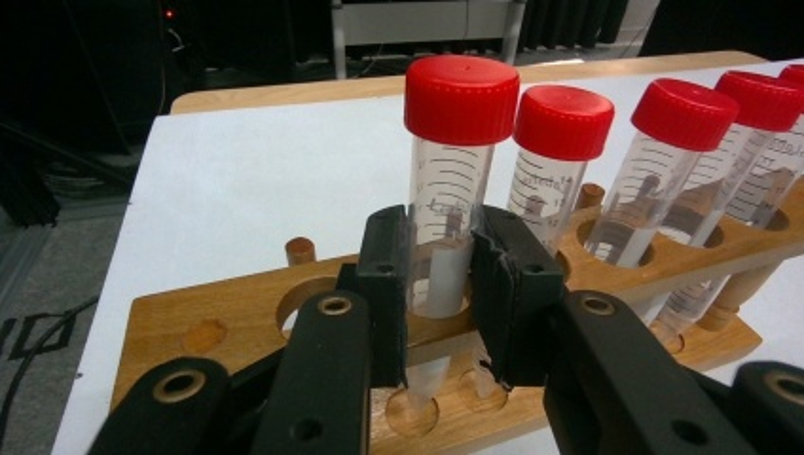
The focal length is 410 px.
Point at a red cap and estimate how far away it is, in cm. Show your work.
Position in the image: (461, 90)
Edge pixels: (407, 97), (515, 103)
Apparent span = √((515 − 407)² + (103 − 97)²) = 108 px
Actual span ≈ 1.8 cm
Depth = focal length × actual span / apparent span = 410 × 1.8 / 108 = 6.8 cm
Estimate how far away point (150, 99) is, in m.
1.226
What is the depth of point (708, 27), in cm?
121.6
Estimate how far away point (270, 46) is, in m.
1.556
